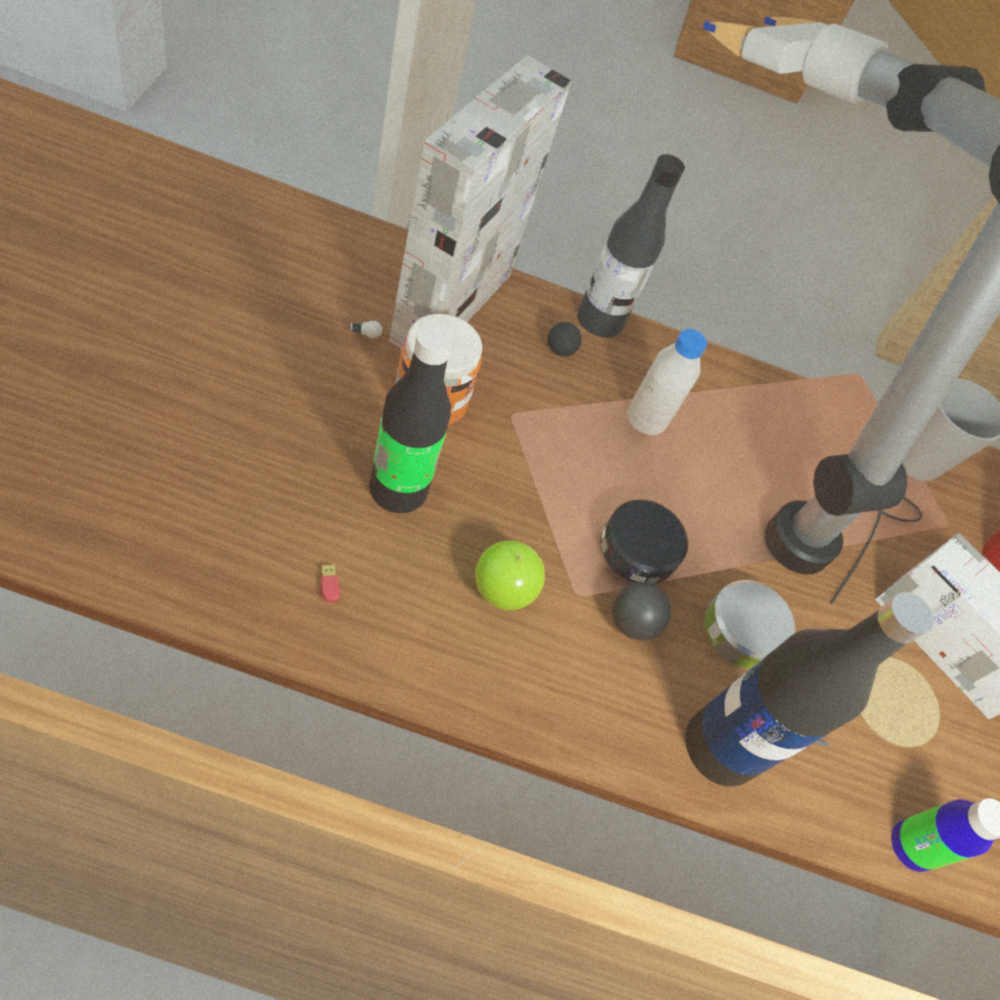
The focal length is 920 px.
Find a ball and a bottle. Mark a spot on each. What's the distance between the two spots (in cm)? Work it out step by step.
Ball: at (564, 339), depth ≈ 104.2 cm
Bottle: at (667, 383), depth ≈ 96.7 cm
Offset across the image ≈ 11.9 cm
Depth offset = 104.2 - 96.7 = 7.5 cm
Total distance = √(offset across the image² + depth offset²) = √(11.9² + 7.5²) = 14.1 cm
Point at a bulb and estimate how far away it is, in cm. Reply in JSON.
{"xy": [368, 329], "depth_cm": 101.0}
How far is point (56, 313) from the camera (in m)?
0.949
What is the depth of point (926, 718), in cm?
92.1
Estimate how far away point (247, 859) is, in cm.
56.8
